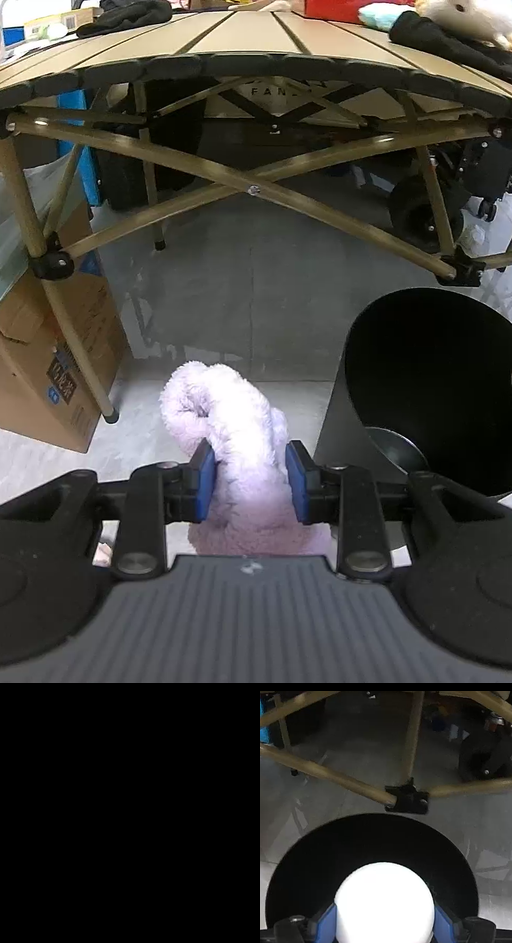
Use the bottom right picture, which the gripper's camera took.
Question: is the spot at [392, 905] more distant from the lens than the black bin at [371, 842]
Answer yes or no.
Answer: no

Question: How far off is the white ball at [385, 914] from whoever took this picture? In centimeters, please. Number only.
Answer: 12

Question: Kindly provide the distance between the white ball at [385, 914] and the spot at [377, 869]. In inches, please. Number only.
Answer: 1

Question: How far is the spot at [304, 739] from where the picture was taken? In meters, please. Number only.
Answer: 1.01

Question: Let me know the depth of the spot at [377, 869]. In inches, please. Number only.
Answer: 5

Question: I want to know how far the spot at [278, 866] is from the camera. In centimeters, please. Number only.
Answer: 27

